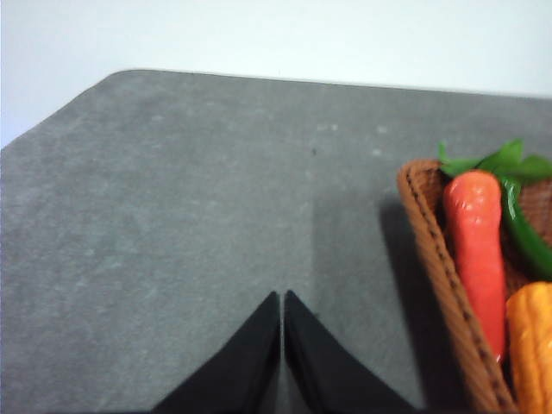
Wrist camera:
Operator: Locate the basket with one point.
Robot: x=440, y=275
